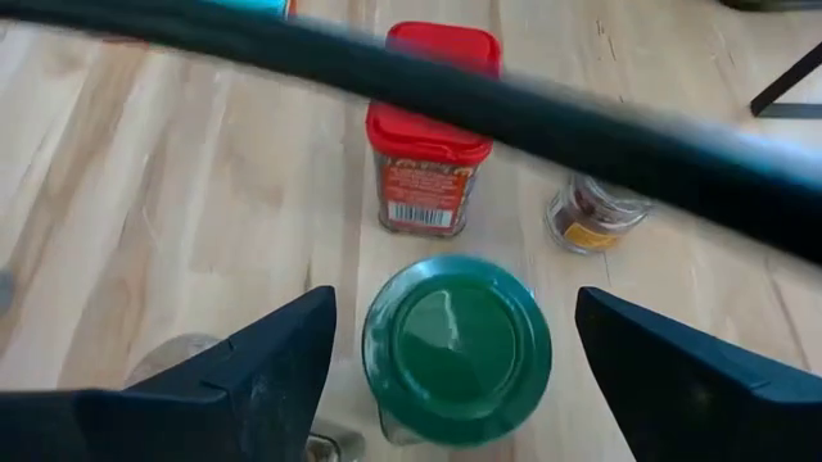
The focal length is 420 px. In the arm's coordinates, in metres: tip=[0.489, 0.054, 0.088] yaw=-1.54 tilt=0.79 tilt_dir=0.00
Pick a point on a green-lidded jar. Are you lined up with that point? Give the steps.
Green-lidded jar: pixel (457, 347)
Where the gripper would land, going straight down: (459, 304)
Error right in the image: about -0.002 m
Error up in the image: about -0.013 m
Image right, in the arm's axes = (cos(yaw), sin(yaw)) = (cos(-1.54), sin(-1.54)) = (0.031, -1.000)
Image up, in the arm's axes = (-sin(yaw), cos(yaw)) = (1.000, 0.031)
Move = error right * image right + error up * image up = -0.002 * (0.031, -1.000) + (-0.013) * (1.000, 0.031) = (-0.013, 0.002) m
Goal = tip + move = (0.489, 0.054) + (-0.013, 0.002) = (0.476, 0.056) m
Distance to move = sqrt((-0.013)^2 + 0.002^2) = 0.013 m
Lined up (within 0.02 m)? 0.013 < 0.02, so yes
